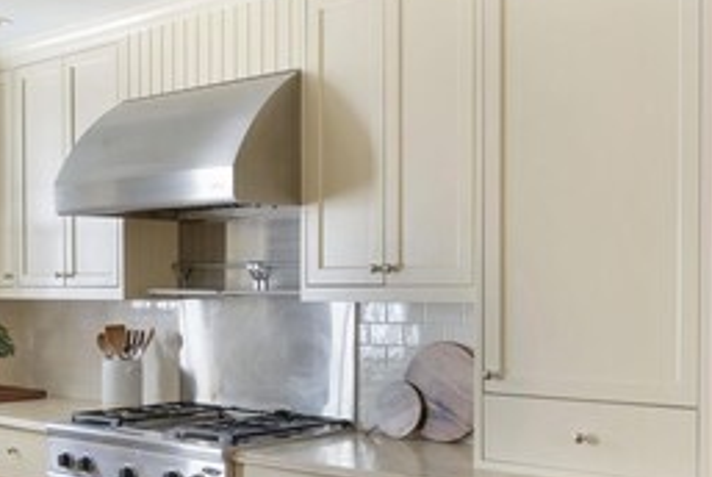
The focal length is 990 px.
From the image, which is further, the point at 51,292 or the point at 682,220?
the point at 51,292

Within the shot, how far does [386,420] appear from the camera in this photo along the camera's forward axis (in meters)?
3.34

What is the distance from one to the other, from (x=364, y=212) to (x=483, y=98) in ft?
1.99

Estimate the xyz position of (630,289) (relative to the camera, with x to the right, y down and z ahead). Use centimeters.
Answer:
(67, 13, 246)

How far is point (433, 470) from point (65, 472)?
4.77 feet

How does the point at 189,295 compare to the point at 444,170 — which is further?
the point at 189,295

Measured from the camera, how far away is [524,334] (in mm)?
2628

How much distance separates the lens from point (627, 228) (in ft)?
8.11

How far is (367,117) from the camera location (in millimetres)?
3179

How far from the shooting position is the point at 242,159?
3129 mm

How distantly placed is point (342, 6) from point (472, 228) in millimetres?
884

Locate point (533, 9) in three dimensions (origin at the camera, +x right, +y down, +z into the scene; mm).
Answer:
(458, -587, 2666)

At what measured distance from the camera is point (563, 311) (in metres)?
2.56

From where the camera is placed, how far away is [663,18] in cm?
246

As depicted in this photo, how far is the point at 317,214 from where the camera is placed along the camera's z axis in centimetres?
329

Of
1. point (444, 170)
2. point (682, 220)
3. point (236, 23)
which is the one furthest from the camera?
point (236, 23)

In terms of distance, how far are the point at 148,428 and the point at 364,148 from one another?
122 centimetres

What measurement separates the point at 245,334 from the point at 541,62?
1.74 metres

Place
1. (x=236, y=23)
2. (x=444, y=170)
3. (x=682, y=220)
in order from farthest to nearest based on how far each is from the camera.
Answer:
(x=236, y=23)
(x=444, y=170)
(x=682, y=220)

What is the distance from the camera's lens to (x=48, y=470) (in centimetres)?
353

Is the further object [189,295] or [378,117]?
[189,295]

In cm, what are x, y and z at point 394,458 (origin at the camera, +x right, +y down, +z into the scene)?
(11, 65, 287)

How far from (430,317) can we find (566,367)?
2.80 ft
